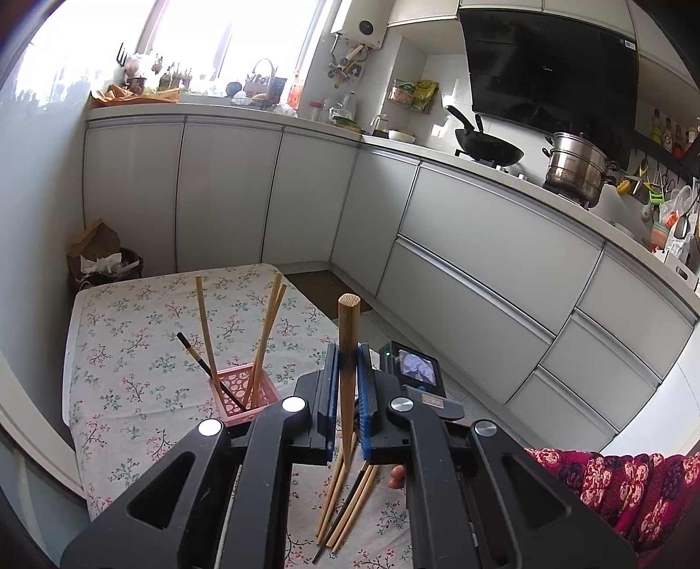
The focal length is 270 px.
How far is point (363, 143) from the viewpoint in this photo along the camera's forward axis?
1.145 metres

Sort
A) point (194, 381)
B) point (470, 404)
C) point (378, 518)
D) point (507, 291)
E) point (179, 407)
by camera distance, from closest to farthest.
point (378, 518) < point (179, 407) < point (194, 381) < point (507, 291) < point (470, 404)

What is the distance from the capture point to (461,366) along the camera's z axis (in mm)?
911

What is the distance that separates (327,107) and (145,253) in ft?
4.230

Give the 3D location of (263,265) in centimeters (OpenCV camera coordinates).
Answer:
(-24.9, -6.0, 74.5)

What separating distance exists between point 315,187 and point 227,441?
47.69 inches

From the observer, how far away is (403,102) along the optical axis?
1320 mm

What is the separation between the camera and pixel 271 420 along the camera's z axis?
0.069 metres

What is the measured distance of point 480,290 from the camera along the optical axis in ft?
2.717

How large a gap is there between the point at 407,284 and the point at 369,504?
884 mm

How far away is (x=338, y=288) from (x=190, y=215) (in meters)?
0.799

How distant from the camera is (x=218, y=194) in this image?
907 mm

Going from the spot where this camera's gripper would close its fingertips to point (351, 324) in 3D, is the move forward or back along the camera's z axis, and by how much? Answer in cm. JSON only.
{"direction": "back", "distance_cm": 2.1}

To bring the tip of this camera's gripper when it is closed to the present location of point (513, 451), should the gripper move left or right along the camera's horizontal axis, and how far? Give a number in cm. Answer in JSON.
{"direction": "right", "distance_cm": 4.4}

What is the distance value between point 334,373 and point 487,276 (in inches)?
32.91

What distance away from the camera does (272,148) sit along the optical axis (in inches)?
37.10

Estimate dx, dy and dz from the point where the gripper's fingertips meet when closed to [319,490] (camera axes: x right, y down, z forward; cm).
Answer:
(-4.0, 23.1, 14.7)

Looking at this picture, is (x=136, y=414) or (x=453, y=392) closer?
(x=136, y=414)

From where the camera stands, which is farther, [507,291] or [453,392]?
[453,392]

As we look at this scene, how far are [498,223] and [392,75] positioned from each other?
1210 mm

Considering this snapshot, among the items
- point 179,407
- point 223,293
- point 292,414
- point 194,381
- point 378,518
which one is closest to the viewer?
point 292,414

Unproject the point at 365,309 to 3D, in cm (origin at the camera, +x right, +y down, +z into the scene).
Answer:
(7.1, 10.8, 128.8)

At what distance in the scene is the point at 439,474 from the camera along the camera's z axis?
0.048 m

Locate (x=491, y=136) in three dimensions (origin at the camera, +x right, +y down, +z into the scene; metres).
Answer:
(0.561, -0.598, 0.847)

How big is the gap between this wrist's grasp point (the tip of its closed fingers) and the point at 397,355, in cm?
21.0

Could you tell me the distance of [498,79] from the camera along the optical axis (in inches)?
34.41

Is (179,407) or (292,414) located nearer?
(292,414)
